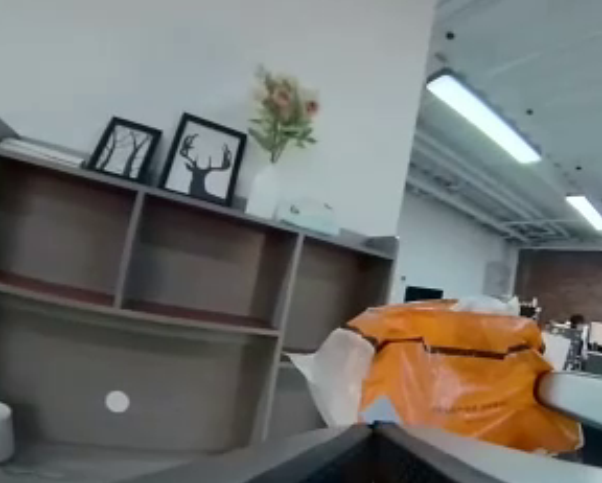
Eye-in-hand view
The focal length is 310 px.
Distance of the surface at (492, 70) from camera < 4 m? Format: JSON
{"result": true}
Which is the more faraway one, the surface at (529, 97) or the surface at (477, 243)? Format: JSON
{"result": "surface at (477, 243)"}
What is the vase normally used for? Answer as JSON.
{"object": "vase", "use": "holding flowers"}
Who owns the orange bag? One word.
Unknown
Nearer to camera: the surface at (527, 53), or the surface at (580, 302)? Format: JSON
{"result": "surface at (527, 53)"}
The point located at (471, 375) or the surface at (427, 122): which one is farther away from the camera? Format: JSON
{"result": "surface at (427, 122)"}
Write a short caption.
A tilted view of an office shelf topped with framed pictures and flowers, with an orange bag nearby.
